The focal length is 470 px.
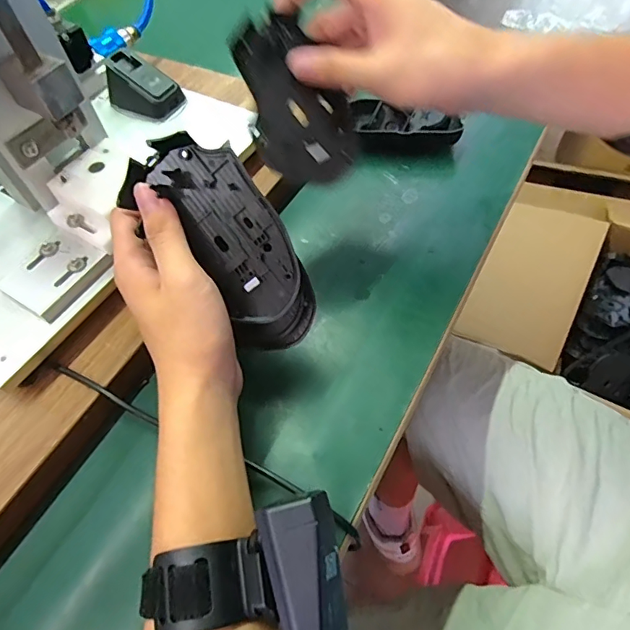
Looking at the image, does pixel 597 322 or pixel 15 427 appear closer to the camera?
pixel 15 427

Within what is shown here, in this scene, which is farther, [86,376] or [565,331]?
[565,331]

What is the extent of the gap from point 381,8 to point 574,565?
0.459 m

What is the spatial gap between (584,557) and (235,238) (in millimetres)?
399

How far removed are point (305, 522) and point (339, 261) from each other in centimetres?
22.6

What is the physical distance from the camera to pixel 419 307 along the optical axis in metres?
0.370

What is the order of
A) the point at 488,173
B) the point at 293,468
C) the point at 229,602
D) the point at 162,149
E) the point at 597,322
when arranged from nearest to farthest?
the point at 229,602
the point at 162,149
the point at 293,468
the point at 488,173
the point at 597,322

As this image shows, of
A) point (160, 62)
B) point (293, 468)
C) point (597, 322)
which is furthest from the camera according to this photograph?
point (597, 322)

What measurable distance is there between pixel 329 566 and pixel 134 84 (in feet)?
1.360

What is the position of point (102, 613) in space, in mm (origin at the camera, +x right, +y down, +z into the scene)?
(-121, 170, 265)

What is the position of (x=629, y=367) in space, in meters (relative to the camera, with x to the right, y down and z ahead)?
(0.494, 0.082, 0.730)

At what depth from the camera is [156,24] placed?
1.035 meters

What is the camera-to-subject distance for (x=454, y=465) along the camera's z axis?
1.606 ft

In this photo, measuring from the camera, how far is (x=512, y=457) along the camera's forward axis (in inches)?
17.67

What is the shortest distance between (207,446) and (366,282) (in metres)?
0.194

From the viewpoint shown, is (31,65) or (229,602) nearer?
(229,602)

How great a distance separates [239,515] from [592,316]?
745 mm

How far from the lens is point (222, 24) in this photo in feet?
3.470

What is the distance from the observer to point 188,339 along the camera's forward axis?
9.99 inches

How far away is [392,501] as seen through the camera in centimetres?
76.1

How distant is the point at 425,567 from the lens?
2.589 feet

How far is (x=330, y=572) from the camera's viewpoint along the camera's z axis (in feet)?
0.726

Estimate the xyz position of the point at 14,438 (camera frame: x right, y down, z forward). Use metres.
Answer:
(-0.195, 0.080, 0.302)
